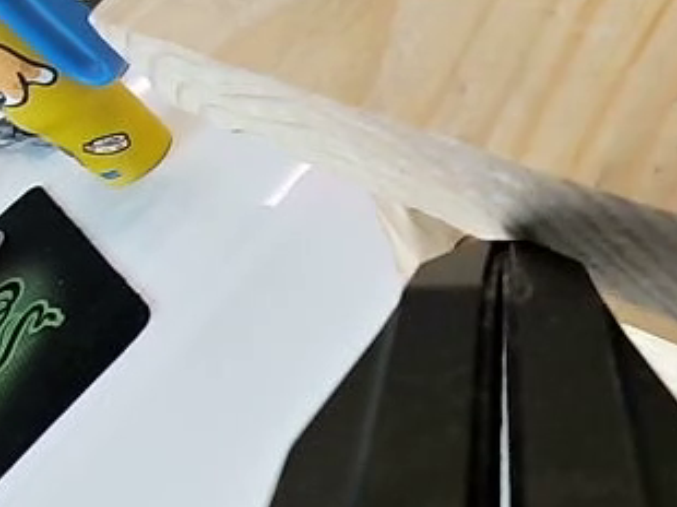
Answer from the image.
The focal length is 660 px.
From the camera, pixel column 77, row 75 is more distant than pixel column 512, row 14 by 17.3 inches.
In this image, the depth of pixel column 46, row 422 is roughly 19.1 inches.
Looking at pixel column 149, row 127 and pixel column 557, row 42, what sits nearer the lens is pixel column 557, row 42.
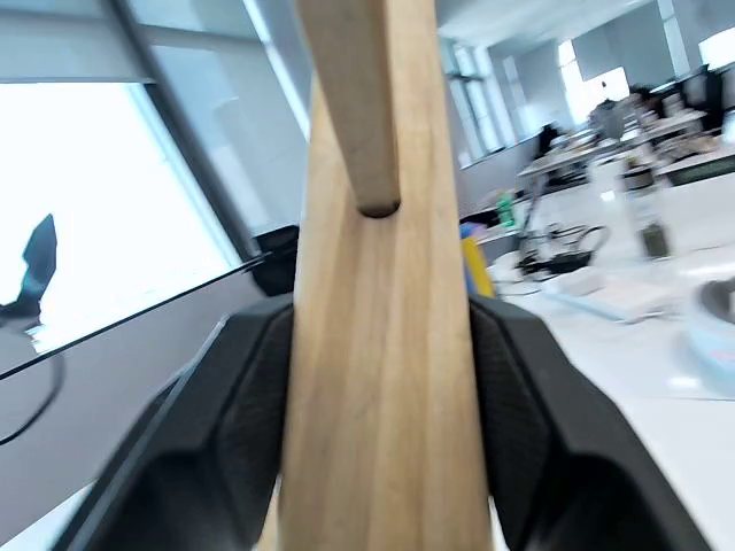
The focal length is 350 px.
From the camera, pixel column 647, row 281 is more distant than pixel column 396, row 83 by 20.8 inches.
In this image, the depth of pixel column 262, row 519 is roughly 2.7 inches.
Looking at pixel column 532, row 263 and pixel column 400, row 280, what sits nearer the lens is pixel column 400, row 280.
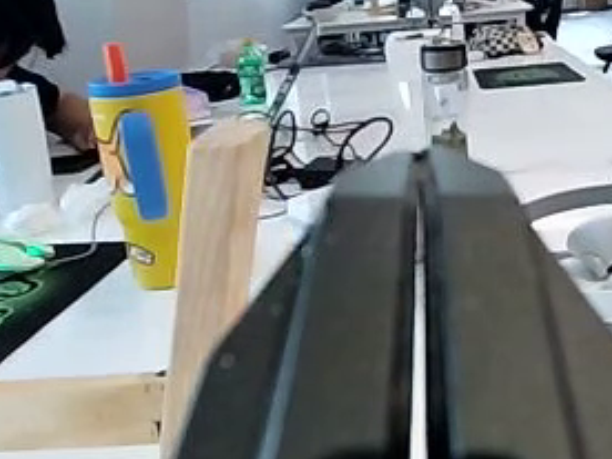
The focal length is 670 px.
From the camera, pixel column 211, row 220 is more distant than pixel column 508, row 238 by 6.6 inches.
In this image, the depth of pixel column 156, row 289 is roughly 27.8 inches.
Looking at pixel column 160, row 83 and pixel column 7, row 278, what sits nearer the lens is pixel column 160, row 83.
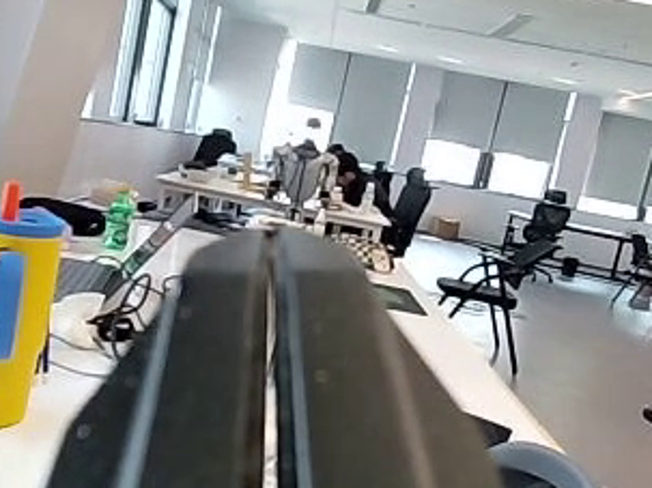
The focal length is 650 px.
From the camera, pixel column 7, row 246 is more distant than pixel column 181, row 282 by 19.9 inches.
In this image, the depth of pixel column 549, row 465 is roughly 23.4 inches.
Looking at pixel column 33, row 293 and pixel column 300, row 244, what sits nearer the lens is pixel column 300, row 244.
